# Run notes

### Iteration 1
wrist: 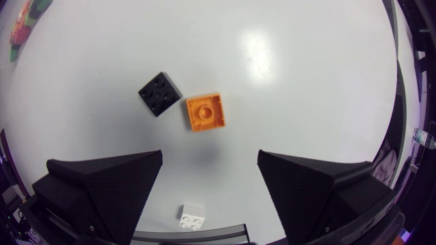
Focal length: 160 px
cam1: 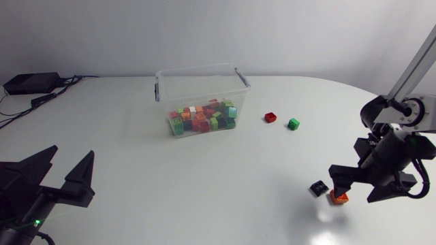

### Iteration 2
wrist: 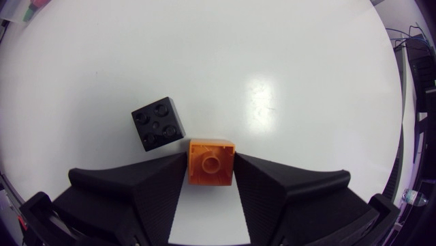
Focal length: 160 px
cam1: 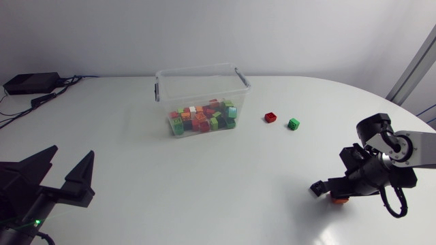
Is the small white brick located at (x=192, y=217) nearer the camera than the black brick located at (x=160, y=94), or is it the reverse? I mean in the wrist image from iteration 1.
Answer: the black brick
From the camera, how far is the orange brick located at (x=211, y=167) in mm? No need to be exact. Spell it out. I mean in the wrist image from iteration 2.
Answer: one hundred twenty-four millimetres
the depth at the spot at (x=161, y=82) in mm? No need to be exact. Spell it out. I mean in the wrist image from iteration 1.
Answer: one hundred thirty-seven millimetres
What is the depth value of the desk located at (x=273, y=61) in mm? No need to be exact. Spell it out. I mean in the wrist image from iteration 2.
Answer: one hundred thirty-three millimetres
